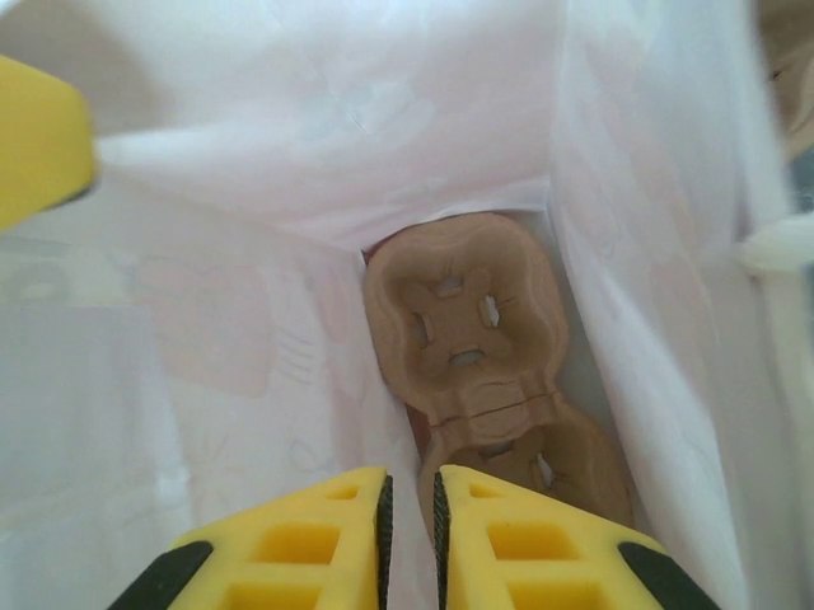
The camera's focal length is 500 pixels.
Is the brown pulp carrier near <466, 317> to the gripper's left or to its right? right
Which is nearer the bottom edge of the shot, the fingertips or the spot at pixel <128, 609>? the spot at pixel <128, 609>
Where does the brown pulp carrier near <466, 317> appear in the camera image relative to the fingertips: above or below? above
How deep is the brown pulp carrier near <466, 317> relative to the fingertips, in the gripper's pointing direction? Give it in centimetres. 19.7
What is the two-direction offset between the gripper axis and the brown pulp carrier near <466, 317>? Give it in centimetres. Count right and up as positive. [3.2, -6.8]
